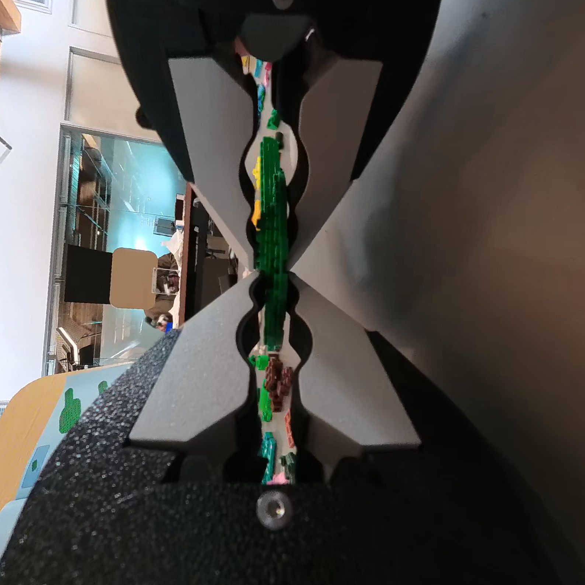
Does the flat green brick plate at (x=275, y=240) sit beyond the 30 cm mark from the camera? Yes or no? No
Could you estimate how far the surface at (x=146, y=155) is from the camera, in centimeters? Maybe 393.3 cm.
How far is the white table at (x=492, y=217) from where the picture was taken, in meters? It's about 0.091 m away.
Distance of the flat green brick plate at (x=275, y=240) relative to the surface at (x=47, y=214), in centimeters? About 440.9 cm.
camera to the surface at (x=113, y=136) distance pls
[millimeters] I'd estimate 3657 mm.
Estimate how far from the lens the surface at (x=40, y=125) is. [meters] 3.370 m or so.
